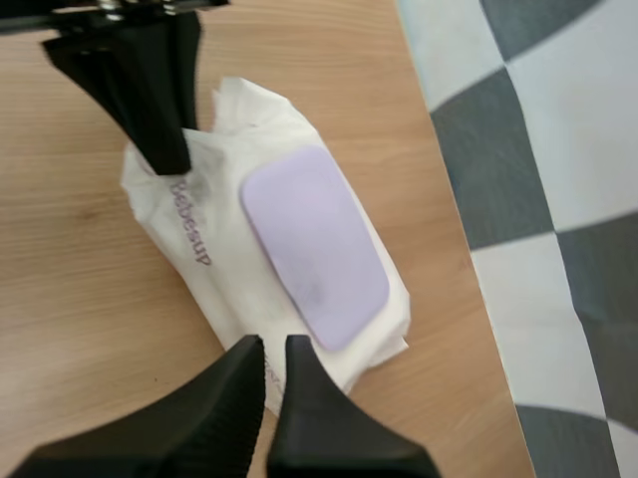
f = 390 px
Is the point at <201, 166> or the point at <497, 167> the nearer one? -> the point at <201, 166>
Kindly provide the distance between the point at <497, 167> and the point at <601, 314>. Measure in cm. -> 15.2 centimetres
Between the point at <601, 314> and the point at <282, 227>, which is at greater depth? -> the point at <601, 314>
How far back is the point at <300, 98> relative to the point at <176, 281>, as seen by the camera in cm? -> 7.8 centimetres
